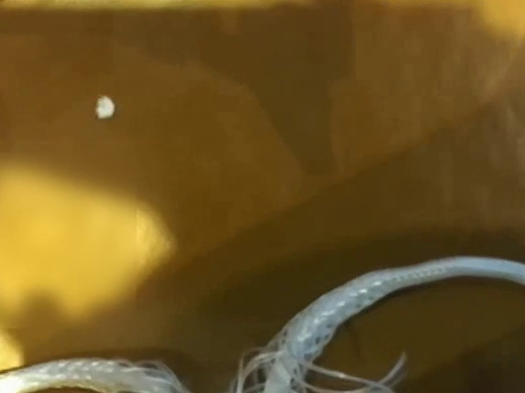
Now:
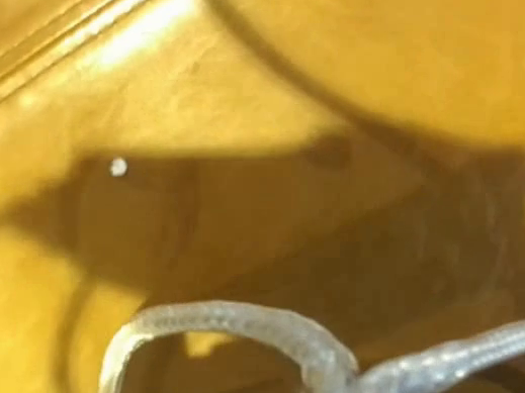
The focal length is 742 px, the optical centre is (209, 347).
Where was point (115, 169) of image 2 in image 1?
[103, 111]
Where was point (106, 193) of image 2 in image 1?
[94, 140]
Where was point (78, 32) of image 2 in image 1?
out of view
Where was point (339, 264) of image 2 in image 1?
[358, 211]
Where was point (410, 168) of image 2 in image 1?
[436, 100]
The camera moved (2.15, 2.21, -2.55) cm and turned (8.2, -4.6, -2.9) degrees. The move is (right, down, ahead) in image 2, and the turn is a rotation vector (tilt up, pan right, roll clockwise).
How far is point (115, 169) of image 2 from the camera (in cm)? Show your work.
Match in image 1: (103, 111)
Lens distortion: small
Corrected for the turn = (103, 111) rotated by (-8.2, 4.6, 2.9) degrees = (175, 222)
Parallax in x = 175 − 115 = 60 px
Pixels from centre = 175 − 209 = -34 px
Depth = (focal length × move right − pixels from centre × move ahead) ÷ parallax = (742 × 2.15 − (-34) × (-2.55)) ÷ 60 = (1595.3 − 86.7) ÷ 60 = 1508.6 ÷ 60 = 25.1 cm
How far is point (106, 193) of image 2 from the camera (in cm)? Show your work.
Match in image 1: (94, 140)
Lens distortion: small
Corrected for the turn = (94, 140) rotated by (-8.2, 4.6, 2.9) degrees = (164, 248)
Parallax in x = 164 − 106 = 58 px
Pixels from centre = 164 − 209 = -45 px
Depth = (focal length × move right − pixels from centre × move ahead) ÷ parallax = (742 × 2.15 − (-45) × (-2.55)) ÷ 58 = (1595.3 − 114.75) ÷ 58 = 1480.55 ÷ 58 = 25.5 cm
